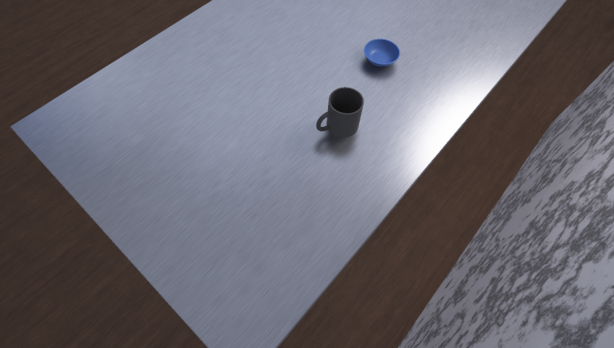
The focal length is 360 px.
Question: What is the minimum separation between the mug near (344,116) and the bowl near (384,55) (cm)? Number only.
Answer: 15

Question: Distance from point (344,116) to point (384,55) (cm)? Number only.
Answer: 30

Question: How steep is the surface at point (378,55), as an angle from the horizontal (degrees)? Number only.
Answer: 1

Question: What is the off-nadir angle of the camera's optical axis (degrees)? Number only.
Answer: 29

